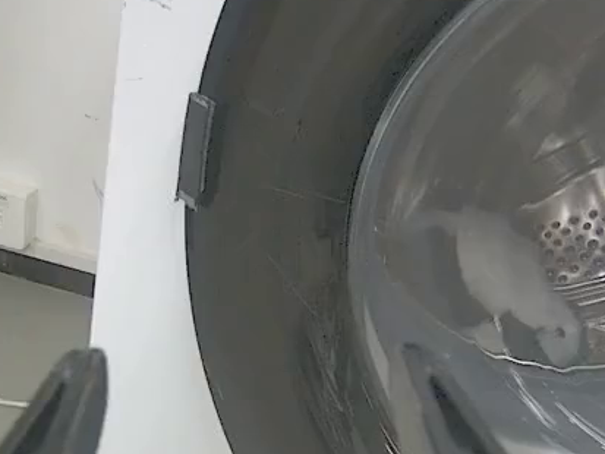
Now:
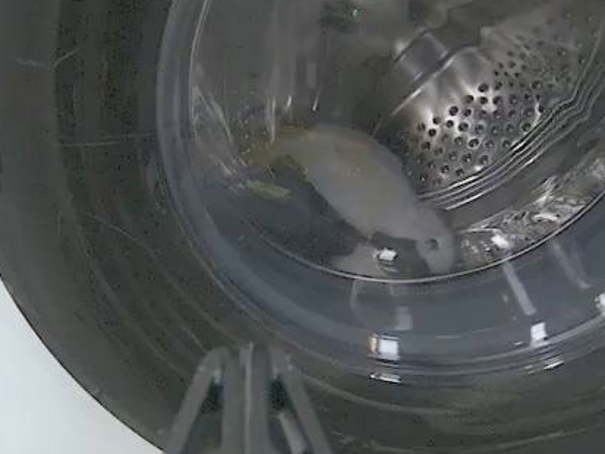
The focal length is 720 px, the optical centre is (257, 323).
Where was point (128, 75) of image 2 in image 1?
[346, 128]
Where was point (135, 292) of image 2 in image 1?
[305, 318]
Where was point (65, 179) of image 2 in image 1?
[271, 208]
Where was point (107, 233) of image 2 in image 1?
[294, 262]
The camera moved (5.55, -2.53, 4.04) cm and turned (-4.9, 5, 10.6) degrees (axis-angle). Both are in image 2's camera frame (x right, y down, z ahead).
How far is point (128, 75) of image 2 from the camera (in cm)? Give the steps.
In image 1: (346, 128)
Lens distortion: small
Corrected for the turn = (346, 128) rotated by (4.9, -5, -10.6) degrees = (241, 54)
Disparity in x = 241 - 128 = 113 px
Pixels from centre = 241 - 257 = -16 px
Depth = (focal length * move right - pixels from centre * move ahead) / disparity = (720 * 5.55 - (-16) * 4.04) / 113 = (3996 - (-64.64)) / 113 = 4060.64 / 113 = 35.9 cm
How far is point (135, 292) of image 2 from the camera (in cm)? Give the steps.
In image 1: (305, 318)
Lens distortion: small
Corrected for the turn = (305, 318) rotated by (4.9, -5, -10.6) degrees = (235, 254)
Disparity in x = 235 - 135 = 100 px
Pixels from centre = 235 - 257 = -22 px
Depth = (focal length * move right - pixels from centre * move ahead) / disparity = (720 * 5.55 - (-22) * 4.04) / 100 = (3996 - (-88.88)) / 100 = 4084.88 / 100 = 40.8 cm
